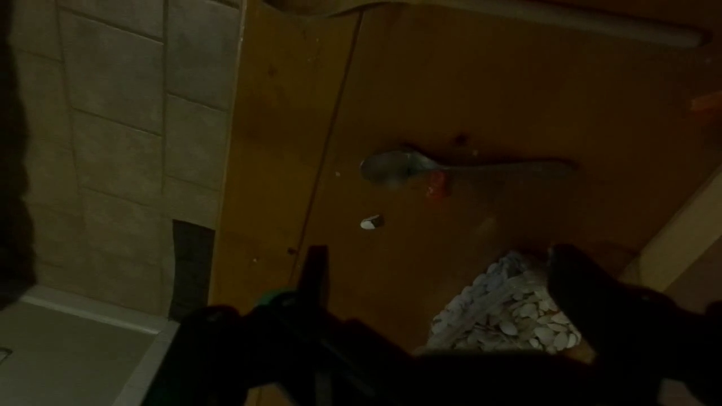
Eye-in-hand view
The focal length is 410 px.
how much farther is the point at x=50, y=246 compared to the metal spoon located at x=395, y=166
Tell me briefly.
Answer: By about 132.0 cm.
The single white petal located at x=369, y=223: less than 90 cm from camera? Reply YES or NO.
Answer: YES
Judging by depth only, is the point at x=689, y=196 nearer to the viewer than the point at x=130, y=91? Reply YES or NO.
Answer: YES
